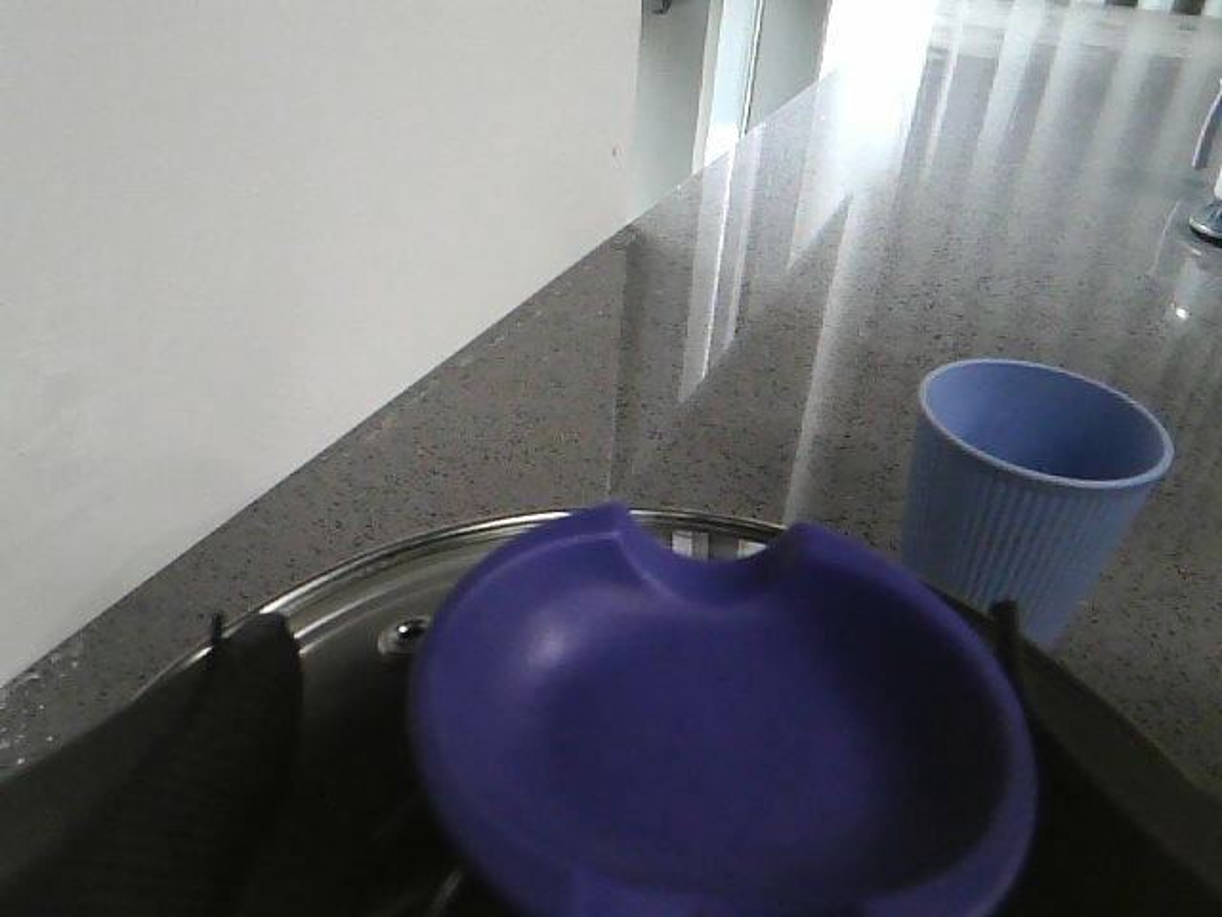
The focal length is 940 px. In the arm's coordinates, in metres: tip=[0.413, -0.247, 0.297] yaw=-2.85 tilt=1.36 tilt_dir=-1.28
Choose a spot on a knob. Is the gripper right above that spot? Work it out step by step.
Knob: pixel (726, 734)
Spot straight below the gripper: (608, 688)
Gap right in the picture ~ 0.011 m
Gap up in the picture ~ -0.018 m
Picture right, in the arm's axes = (cos(yaw), sin(yaw)) = (cos(-2.85), sin(-2.85)) = (-0.958, -0.287)
Picture up, in the arm's axes = (-sin(yaw), cos(yaw)) = (0.287, -0.958)
Move = gap right * picture right + gap up * picture up = 0.011 * (-0.958, -0.287) + (-0.018) * (0.287, -0.958) = (-0.016, 0.014) m
Target = tip + move = (0.413, -0.247) + (-0.016, 0.014) = (0.397, -0.233) m
Length of the move = sqrt((-0.016)**2 + 0.014**2) = 0.021 m
Lined up (within 0.02 m)? 0.021 >= 0.02, so no
